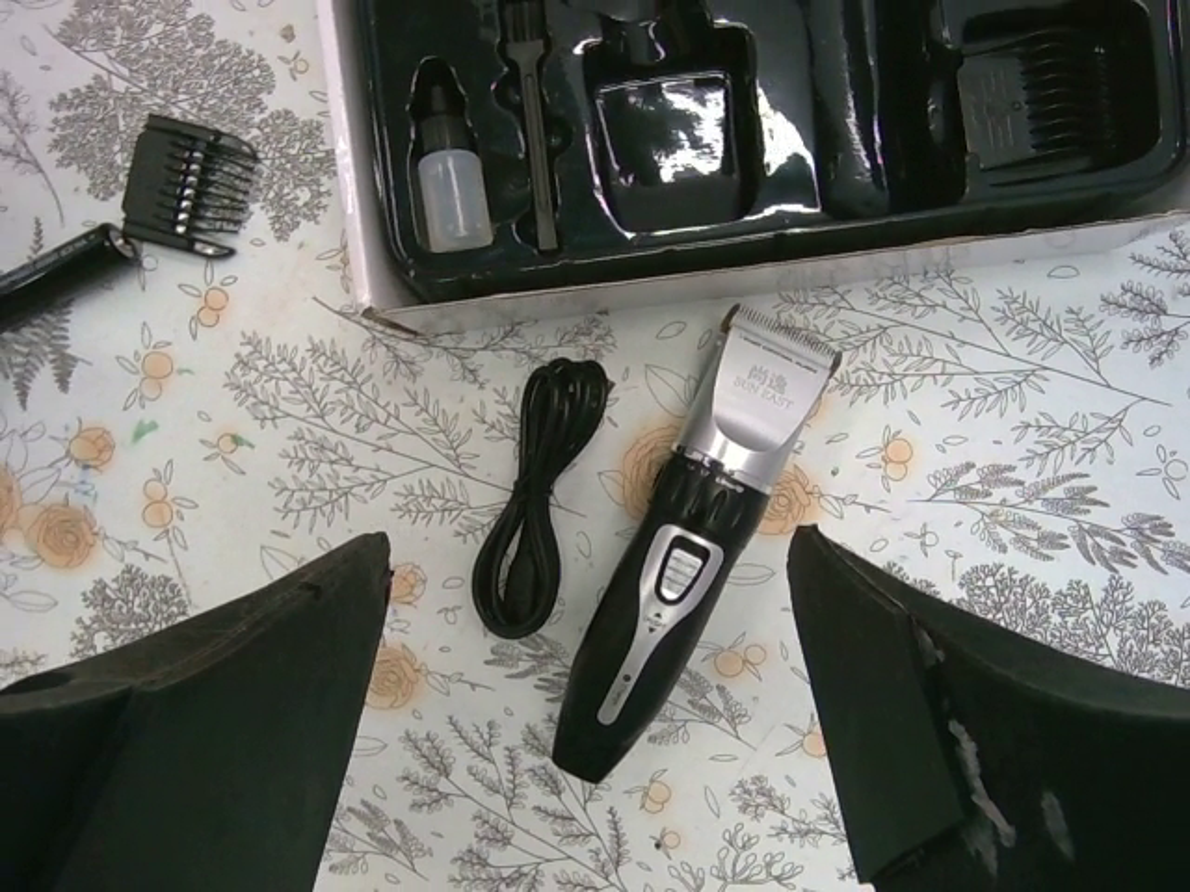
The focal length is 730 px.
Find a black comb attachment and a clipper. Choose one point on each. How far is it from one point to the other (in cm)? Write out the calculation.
Black comb attachment: at (192, 177), depth ≈ 28.4 cm
Clipper: at (770, 370), depth ≈ 25.6 cm
Gap in the image plane ≈ 23.4 cm
Depth gap = 28.4 - 25.6 = 2.8 cm
Straight-line distance = √(gap in the image plane² + depth gap²) = √(23.4² + 2.8²) = 23.6 cm
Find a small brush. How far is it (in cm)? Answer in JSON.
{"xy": [527, 32], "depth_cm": 23.3}
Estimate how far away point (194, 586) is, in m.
0.298
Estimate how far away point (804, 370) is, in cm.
25.7
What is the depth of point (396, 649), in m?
0.296
